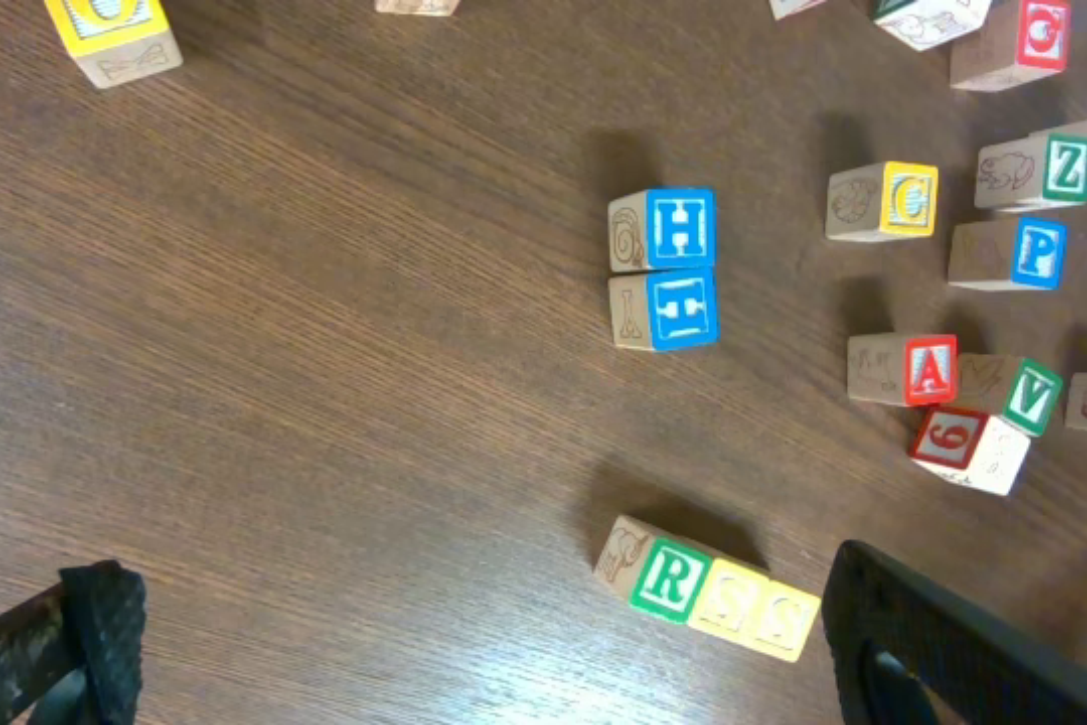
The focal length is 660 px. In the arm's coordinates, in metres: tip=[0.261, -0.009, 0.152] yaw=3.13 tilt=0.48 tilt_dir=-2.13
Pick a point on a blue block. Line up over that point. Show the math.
Blue block: at (679, 291)
Where the gripper would land: (348, 429)
Error right in the image: about 0.125 m
Error up in the image: about 0.056 m
Image right, in the arm's axes = (cos(yaw), sin(yaw)) = (cos(3.13), sin(3.13)) = (-1.000, 0.012)
Image up, in the arm's axes = (-sin(yaw), cos(yaw)) = (-0.012, -1.000)
Move = error right * image right + error up * image up = 0.125 * (-1.000, 0.012) + 0.056 * (-0.012, -1.000) = (-0.126, -0.054) m
Goal = tip + move = (0.261, -0.009) + (-0.126, -0.054) = (0.135, -0.063) m
Length of the move = sqrt((-0.126)^2 + (-0.054)^2) = 0.137 m
Lined up before moving (within 0.02 m)? 0.137 >= 0.02, so no
